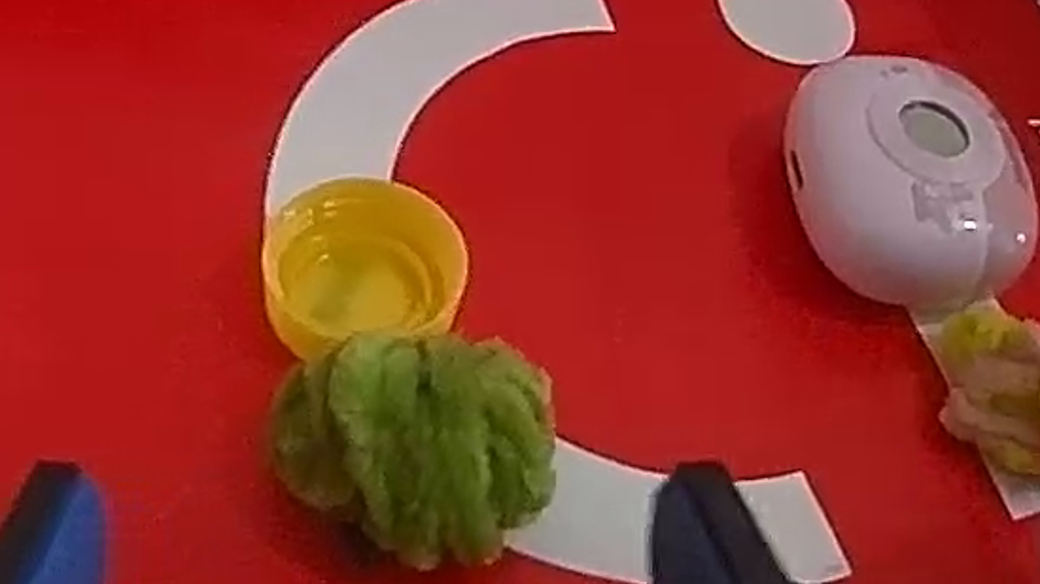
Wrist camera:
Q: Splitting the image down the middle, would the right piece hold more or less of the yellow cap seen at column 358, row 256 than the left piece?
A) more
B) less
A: B
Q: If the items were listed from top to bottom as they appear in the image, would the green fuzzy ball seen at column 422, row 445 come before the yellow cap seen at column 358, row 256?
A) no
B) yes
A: A
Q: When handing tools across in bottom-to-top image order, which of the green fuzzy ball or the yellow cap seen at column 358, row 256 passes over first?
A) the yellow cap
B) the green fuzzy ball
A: B
